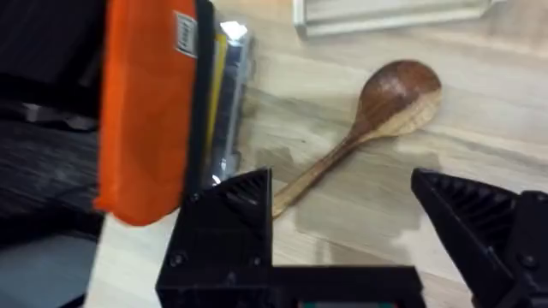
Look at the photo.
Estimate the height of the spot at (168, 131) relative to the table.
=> 9.7 cm
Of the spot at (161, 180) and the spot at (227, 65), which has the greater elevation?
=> The spot at (161, 180)
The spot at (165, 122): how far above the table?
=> 10.1 cm
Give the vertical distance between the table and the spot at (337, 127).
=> 0.0 cm
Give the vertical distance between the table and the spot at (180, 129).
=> 8.3 cm
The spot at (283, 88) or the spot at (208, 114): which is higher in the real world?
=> The spot at (208, 114)
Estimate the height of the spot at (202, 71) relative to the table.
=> 6.5 cm
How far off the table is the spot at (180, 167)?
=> 7.8 cm
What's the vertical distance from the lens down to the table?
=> 33.8 cm
